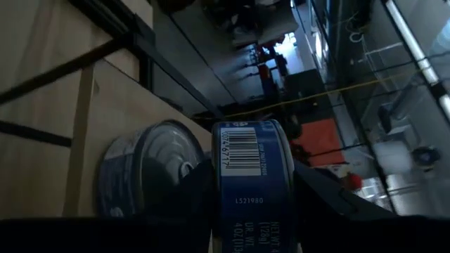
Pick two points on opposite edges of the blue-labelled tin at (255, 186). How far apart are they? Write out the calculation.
True size: about 2.7 cm
Opposite edges: (219, 187), (292, 185)
Size in the image = sqrt((292 - 219)^2 + (187 - 185)^2) = 73 px
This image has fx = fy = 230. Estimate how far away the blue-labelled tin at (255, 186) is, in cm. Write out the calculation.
Distance = focal length * true size / size in the image = 230 * 2.7 / 73 = 8.5 cm
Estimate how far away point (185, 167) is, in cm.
15.9
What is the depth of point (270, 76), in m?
3.33
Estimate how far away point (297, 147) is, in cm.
277.2
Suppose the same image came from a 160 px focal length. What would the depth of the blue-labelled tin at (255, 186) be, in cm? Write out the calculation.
Distance = focal length * true size / size in the image = 160 * 2.7 / 73 = 5.9 cm
